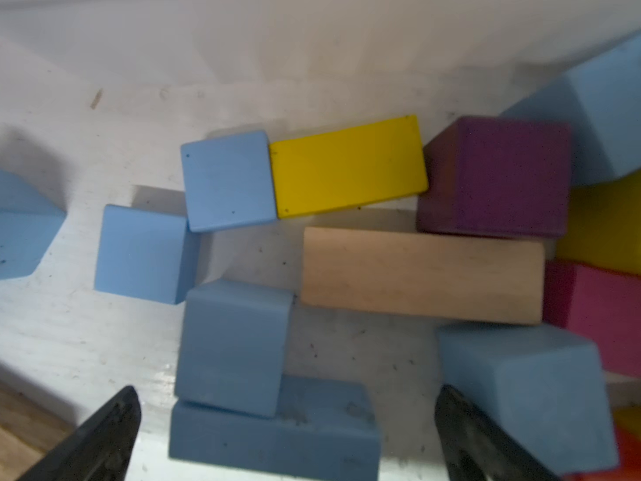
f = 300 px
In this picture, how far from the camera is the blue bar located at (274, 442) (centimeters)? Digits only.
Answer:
8.5
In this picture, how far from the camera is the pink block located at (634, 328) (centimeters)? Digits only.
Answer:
9.9
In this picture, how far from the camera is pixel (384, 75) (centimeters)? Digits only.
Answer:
11.1
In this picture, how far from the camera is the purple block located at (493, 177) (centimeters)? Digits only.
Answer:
8.4
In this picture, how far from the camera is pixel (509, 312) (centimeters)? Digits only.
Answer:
10.0
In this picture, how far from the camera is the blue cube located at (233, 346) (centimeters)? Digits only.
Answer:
8.2
